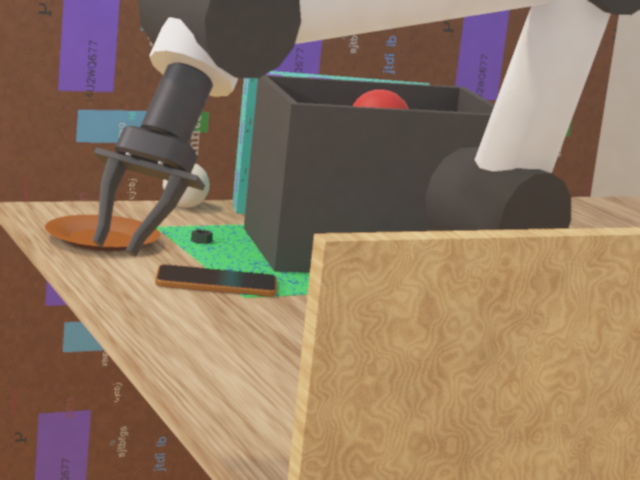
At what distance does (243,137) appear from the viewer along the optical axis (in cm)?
221.0

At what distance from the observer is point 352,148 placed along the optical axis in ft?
6.42

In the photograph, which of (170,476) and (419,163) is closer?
(419,163)

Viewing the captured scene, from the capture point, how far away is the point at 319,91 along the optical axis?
212.3 cm

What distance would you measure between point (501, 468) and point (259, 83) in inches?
36.25

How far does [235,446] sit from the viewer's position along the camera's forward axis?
4.710ft

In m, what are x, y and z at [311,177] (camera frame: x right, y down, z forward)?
(-0.011, -0.079, 1.954)

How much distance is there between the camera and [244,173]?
7.302 ft

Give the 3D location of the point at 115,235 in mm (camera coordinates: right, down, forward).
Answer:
(-273, -6, 2054)

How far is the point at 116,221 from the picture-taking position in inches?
82.30

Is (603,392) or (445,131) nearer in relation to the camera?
(603,392)

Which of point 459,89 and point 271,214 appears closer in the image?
point 271,214

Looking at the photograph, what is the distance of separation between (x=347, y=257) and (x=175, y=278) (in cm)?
72.9

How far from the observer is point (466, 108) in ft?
7.04

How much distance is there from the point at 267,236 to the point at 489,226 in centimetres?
46.8

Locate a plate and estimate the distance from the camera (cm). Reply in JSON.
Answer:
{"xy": [85, 228], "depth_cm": 206.7}

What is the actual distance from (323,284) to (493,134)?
536 millimetres

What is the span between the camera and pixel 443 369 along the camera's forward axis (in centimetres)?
124.9
